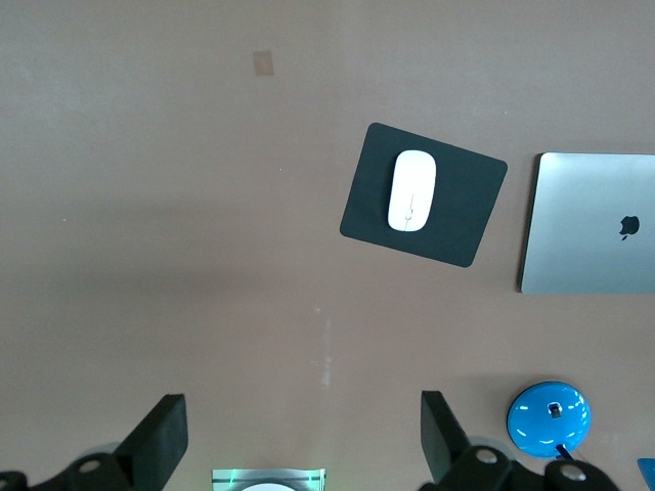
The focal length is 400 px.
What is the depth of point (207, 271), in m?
0.579
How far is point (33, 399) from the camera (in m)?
0.621
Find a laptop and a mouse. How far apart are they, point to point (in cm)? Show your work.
Laptop: at (590, 244), depth ≈ 58.9 cm
Mouse: at (415, 171), depth ≈ 53.4 cm
Difference in the image plane ≈ 29.2 cm
Depth difference = 58.9 - 53.4 = 5.5 cm
Total distance = √(difference in the image plane² + depth difference²) = √(29.2² + 5.5²) = 29.7 cm
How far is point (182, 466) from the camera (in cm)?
66.9
